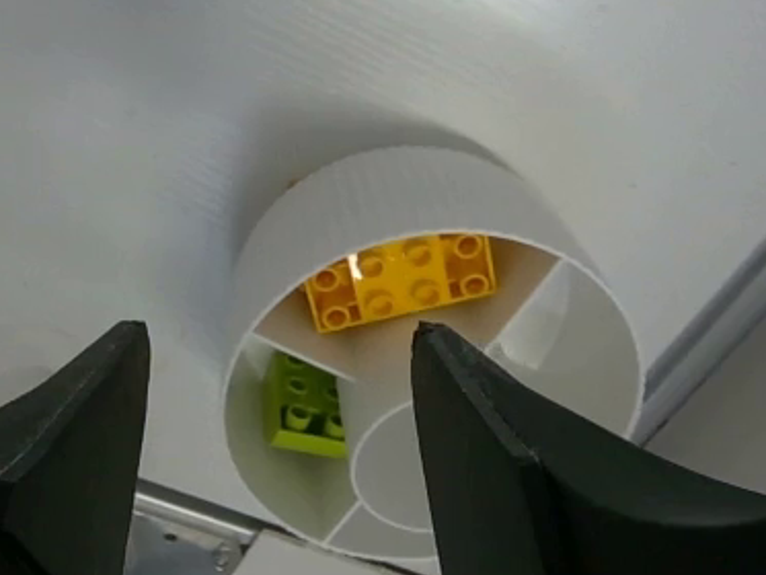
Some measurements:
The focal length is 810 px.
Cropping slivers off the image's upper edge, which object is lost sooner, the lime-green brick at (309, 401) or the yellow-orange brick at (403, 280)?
the yellow-orange brick
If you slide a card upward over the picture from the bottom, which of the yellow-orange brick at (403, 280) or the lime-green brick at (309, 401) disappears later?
the yellow-orange brick
